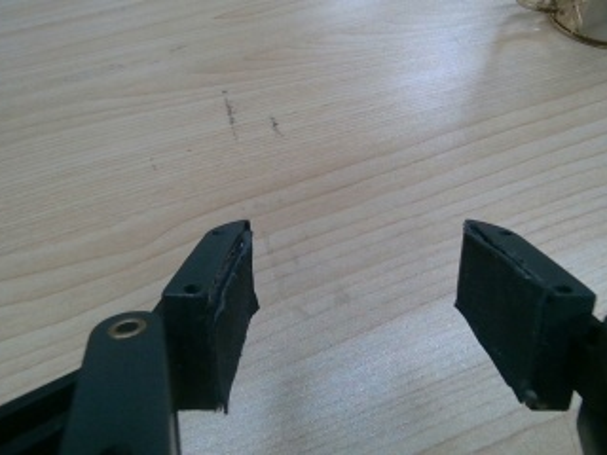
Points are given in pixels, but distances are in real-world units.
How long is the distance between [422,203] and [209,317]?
0.13 m

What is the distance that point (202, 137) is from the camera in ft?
0.69

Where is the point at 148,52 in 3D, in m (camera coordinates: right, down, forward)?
(-0.097, -0.110, 0.257)

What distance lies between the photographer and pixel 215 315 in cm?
7.3

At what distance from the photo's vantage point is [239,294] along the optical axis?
0.294ft

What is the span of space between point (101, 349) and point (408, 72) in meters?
0.21

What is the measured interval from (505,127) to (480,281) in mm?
132

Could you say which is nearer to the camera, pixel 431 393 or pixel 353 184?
pixel 431 393

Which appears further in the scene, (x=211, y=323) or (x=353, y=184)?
(x=353, y=184)

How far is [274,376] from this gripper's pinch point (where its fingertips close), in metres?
0.06

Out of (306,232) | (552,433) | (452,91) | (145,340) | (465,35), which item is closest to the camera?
(145,340)

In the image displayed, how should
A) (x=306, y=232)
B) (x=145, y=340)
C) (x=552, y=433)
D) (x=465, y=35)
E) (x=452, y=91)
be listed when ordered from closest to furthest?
(x=145, y=340) < (x=552, y=433) < (x=306, y=232) < (x=452, y=91) < (x=465, y=35)

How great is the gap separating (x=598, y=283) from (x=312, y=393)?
11.3 centimetres

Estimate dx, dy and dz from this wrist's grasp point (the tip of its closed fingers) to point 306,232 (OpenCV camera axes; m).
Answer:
(-0.012, -0.004, 0.060)

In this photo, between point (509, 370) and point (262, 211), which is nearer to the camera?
point (509, 370)

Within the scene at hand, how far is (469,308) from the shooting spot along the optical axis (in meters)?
0.10

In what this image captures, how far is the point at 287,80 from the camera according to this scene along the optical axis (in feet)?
0.76

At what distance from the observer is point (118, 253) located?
0.571 ft

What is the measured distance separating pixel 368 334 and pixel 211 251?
80mm

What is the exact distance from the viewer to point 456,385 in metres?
0.13

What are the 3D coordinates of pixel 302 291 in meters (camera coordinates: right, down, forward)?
(0.000, 0.024, 0.157)

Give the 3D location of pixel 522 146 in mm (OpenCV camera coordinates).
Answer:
(102, -38, 189)

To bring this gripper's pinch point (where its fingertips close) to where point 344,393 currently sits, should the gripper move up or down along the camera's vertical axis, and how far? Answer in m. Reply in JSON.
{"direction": "down", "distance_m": 0.048}

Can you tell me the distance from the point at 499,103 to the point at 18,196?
0.792ft

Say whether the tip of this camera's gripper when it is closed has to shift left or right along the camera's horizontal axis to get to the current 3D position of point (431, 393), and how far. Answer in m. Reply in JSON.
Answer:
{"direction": "right", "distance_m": 0.029}

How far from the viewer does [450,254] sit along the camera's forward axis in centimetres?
16.1

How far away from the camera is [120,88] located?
9.40 inches
